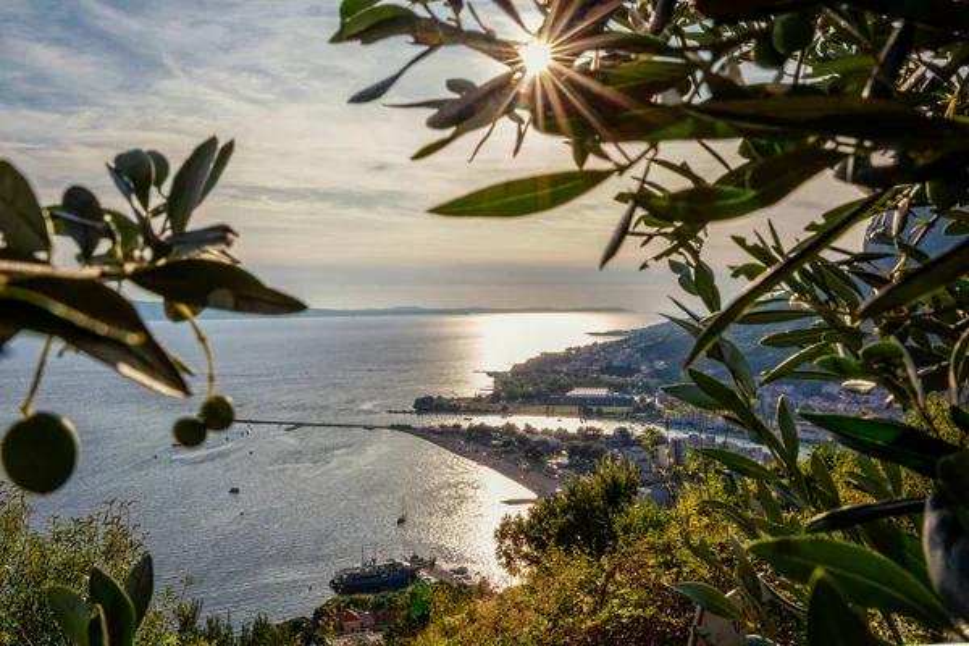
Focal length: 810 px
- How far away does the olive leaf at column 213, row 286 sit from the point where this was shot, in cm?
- It's about 23.6 cm away.
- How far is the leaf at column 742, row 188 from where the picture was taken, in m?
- Looks like 0.240 m.
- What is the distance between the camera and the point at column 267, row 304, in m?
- 0.236 m, roughly.
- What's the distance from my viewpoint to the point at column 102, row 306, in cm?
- About 23.4 cm from the camera.
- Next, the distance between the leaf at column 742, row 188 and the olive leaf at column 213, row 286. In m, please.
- The distance is about 0.158 m.
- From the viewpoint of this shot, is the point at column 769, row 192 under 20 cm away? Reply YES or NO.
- NO.
